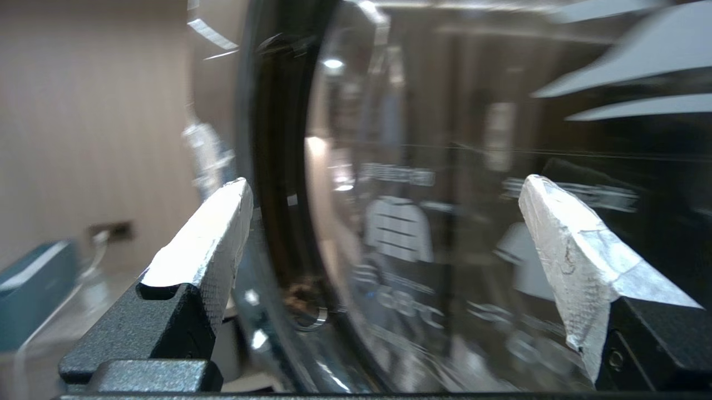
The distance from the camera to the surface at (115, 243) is 1.52 m.
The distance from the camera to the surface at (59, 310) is 1.35 m.
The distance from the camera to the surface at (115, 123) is 1.41 m.
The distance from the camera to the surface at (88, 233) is 1.48 m.
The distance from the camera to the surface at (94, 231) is 1.49 m.
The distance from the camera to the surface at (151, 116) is 1.43 m.
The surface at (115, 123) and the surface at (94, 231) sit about 0.46 m from each other.
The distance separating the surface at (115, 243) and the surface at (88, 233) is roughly 0.11 m.
